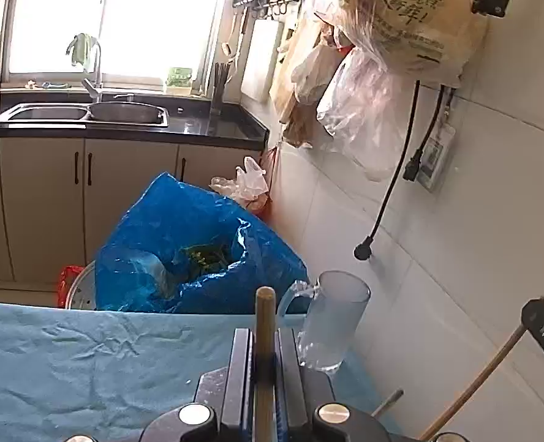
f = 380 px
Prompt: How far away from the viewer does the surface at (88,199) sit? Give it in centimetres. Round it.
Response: 137

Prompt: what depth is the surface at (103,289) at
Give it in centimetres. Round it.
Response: 69

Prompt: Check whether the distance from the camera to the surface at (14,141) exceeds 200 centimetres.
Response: No

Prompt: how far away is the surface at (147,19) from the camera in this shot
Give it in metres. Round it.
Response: 1.67

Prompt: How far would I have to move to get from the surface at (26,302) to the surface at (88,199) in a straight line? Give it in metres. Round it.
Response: 0.58

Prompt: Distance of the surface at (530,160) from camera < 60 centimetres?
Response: Yes

